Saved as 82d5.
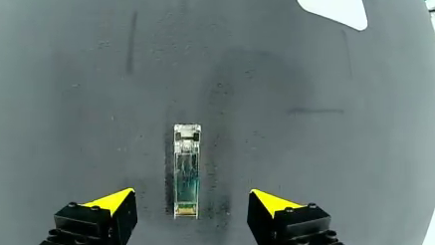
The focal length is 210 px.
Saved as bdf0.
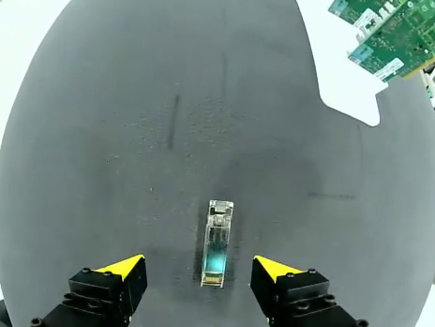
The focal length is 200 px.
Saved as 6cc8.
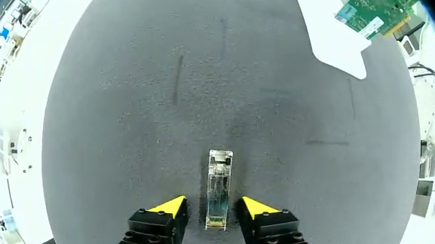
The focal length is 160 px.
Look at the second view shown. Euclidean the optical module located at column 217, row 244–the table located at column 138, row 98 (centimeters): 11.6
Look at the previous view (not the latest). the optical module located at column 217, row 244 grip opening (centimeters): 1.5
